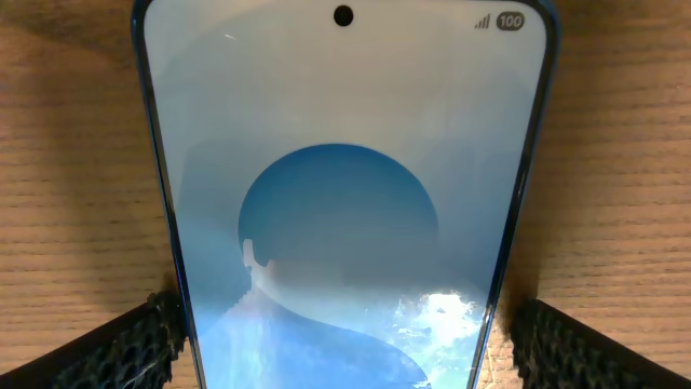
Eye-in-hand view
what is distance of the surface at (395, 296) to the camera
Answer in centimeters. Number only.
8.3
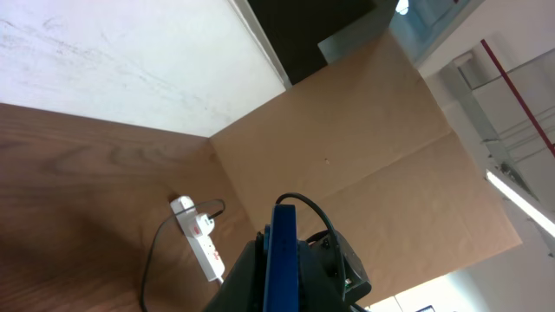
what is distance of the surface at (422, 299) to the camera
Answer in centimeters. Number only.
286.8
